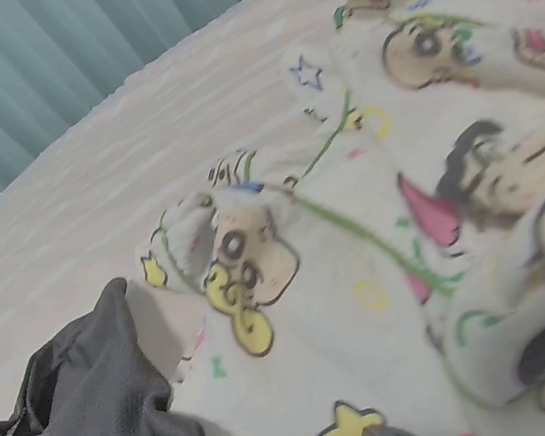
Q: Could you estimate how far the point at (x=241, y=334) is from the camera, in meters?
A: About 0.095 m
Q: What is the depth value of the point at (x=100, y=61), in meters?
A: About 1.091 m
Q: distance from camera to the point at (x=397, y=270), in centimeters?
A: About 9.0 cm
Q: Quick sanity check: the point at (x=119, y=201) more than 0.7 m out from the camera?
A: No
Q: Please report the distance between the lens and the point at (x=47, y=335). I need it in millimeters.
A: About 190 mm
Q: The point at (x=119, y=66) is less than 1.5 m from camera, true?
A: Yes
